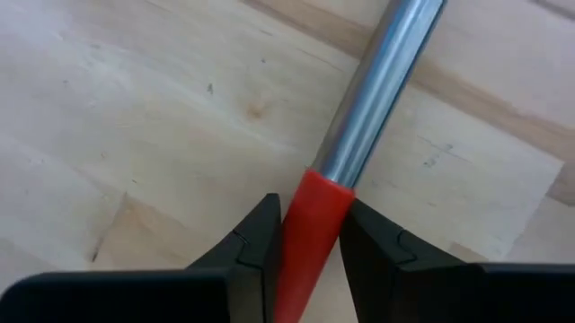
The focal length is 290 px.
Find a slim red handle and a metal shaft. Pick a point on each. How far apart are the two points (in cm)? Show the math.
Slim red handle: pixel (322, 201), depth ≈ 7.8 cm
Metal shaft: pixel (396, 46), depth ≈ 7.5 cm
Gap across the image ≈ 4.4 cm
Depth gap = 7.8 − 7.5 = 0.3 cm
Distance = √(gap across the image² + depth gap²) = √(4.4² + 0.3²) = 4.4 cm
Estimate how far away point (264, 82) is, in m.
0.080
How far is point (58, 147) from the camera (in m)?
0.082
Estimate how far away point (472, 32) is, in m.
0.079
